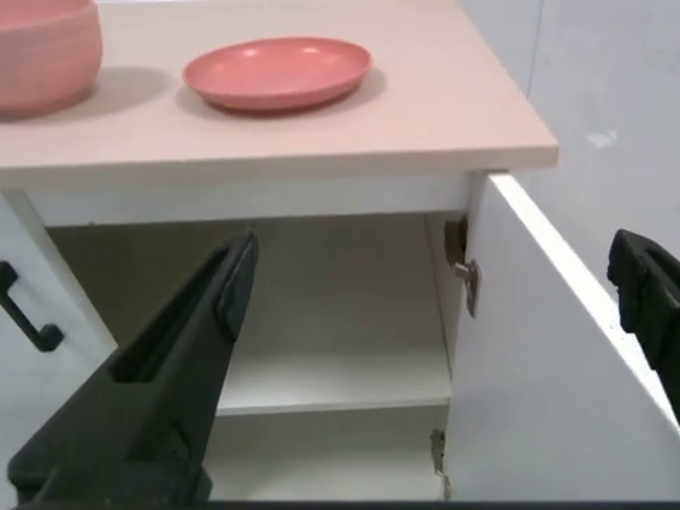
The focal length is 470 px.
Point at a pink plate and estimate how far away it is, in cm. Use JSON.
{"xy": [267, 75], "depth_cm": 45.9}
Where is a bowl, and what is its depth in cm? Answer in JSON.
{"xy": [27, 41], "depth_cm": 34.5}
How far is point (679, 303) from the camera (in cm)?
9.6
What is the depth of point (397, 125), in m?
0.354
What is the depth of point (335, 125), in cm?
35.7
